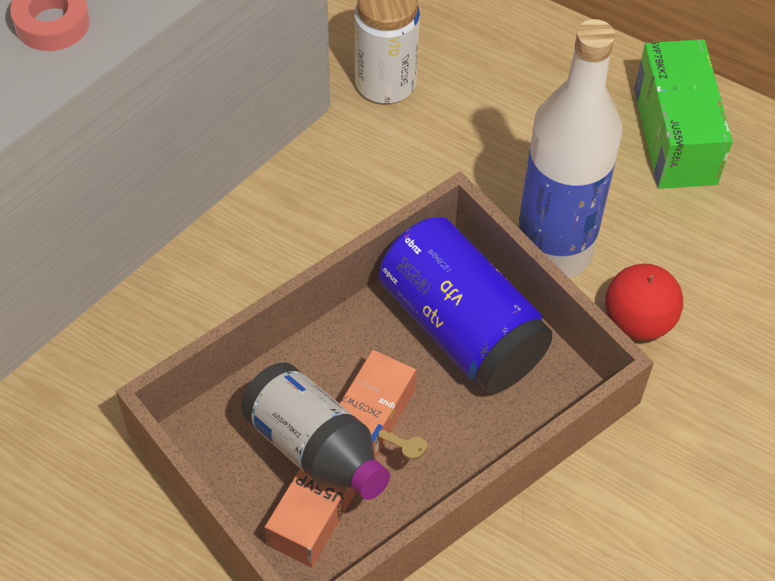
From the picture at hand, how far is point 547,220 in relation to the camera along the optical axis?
1334 millimetres

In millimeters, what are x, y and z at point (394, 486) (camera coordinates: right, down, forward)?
(6, 170, 1287)

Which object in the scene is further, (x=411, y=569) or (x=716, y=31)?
(x=716, y=31)

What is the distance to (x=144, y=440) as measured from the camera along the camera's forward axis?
4.168 ft

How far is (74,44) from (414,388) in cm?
42.1

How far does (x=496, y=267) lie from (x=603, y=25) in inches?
11.86

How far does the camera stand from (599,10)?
169.9 cm

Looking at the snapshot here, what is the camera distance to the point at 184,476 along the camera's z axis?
1.211 meters

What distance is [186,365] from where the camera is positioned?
127.6 cm

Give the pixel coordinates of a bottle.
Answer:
[313, 431]

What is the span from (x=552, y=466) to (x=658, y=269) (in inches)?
8.12

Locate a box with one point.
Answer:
(325, 507)

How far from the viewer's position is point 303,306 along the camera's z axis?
1.342 metres

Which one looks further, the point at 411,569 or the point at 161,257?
the point at 161,257

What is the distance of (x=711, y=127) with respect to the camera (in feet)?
4.657

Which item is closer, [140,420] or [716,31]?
[140,420]

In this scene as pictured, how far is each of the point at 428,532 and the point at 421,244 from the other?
267 mm

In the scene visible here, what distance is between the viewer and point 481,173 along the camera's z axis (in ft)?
4.837

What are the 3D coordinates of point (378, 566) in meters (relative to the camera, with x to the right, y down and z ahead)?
(-0.007, 0.219, 1.174)
